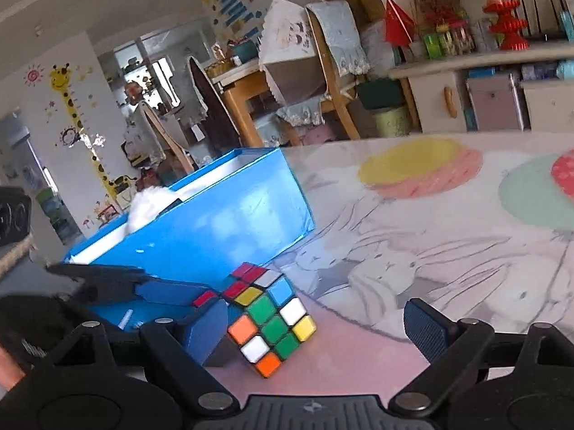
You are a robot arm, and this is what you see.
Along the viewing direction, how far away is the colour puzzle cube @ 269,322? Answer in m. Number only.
0.201
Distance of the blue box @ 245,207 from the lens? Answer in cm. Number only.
31.4
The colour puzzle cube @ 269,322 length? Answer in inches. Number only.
2.7
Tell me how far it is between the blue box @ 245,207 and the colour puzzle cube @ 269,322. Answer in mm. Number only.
141
